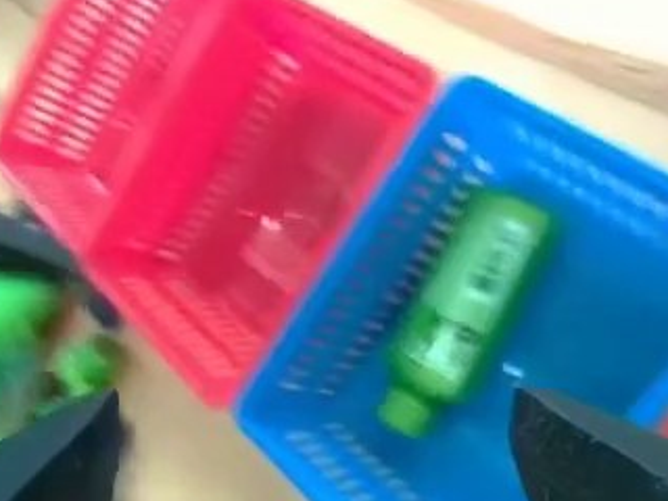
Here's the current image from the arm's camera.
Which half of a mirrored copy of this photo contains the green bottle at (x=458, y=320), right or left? left
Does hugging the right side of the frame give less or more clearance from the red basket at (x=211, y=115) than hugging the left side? more
